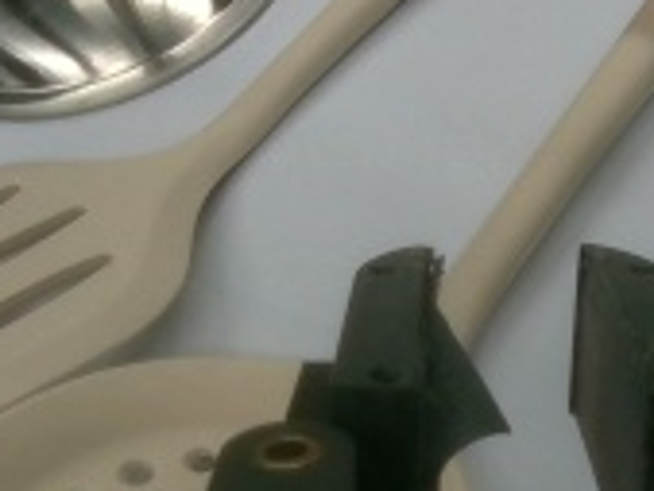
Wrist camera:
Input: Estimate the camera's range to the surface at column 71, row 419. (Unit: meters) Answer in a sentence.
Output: From the lens, the surface at column 71, row 419 is about 0.18 m away.
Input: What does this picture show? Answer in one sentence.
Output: A dark gripper is over a pale surface with a beige slotted turner, a beige utensil with round holes, and part of a shiny metal object.
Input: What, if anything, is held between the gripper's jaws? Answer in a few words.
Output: Nothing, the jaws are open.
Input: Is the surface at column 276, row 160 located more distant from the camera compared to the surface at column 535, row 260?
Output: Yes
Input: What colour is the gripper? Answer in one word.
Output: Black
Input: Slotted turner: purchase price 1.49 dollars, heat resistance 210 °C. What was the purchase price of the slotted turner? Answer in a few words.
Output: 1.49 dollars
